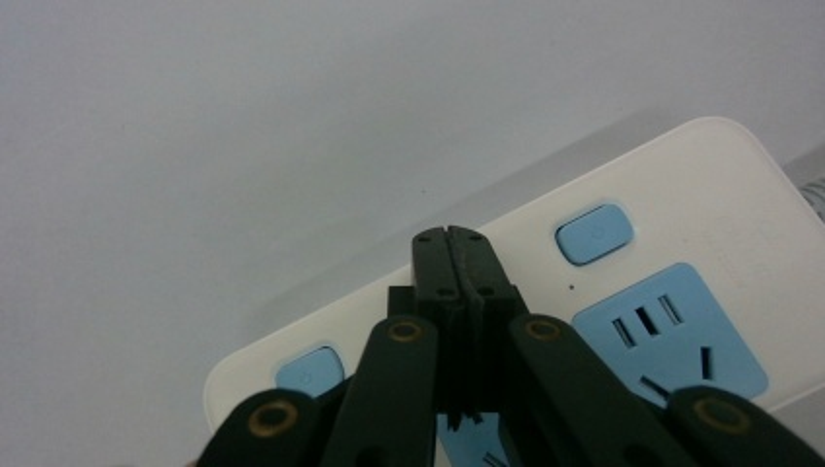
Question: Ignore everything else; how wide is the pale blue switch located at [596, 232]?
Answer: 0.012 m

